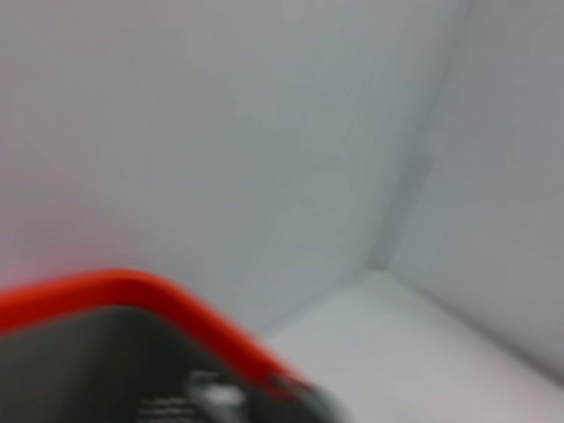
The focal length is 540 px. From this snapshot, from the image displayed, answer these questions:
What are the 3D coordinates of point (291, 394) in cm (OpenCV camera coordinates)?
(0.9, 10.6, 31.9)

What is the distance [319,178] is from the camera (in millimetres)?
563

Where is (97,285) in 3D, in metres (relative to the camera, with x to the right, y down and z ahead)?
(-0.112, 0.045, 0.340)

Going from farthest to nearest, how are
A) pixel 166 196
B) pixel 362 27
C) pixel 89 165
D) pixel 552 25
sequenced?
1. pixel 552 25
2. pixel 362 27
3. pixel 166 196
4. pixel 89 165

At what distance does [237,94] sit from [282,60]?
50 millimetres

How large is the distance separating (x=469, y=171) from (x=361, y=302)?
9.65 inches

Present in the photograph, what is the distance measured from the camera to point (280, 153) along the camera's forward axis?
473mm

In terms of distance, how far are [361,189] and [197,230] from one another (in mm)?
297

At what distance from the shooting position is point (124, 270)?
35.5cm

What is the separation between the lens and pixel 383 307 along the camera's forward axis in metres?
0.78

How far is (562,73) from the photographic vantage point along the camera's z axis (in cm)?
68.5

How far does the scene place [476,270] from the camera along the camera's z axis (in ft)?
2.67

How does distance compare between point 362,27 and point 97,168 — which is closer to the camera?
point 97,168

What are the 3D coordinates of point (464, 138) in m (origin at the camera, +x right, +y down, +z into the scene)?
(0.269, -0.109, 0.771)

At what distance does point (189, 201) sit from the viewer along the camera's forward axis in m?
0.40

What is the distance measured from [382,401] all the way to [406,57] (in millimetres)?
383

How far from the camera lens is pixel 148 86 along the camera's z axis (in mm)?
319

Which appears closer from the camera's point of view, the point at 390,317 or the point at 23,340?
the point at 23,340

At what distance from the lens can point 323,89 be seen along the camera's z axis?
1.570 feet

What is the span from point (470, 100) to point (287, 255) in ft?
1.20

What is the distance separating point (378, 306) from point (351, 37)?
428 mm

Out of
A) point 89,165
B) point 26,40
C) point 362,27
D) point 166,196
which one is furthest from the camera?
point 362,27

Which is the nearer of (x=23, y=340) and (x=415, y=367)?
(x=23, y=340)
